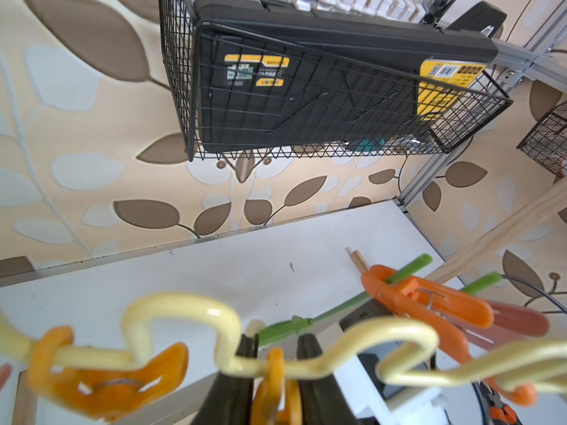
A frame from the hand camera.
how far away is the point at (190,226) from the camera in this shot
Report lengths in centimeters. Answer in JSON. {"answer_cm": 48.4}
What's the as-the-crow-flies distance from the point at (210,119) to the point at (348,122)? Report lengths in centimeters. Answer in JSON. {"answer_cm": 11.9}
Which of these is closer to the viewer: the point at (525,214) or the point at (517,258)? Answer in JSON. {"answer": "point at (525,214)"}
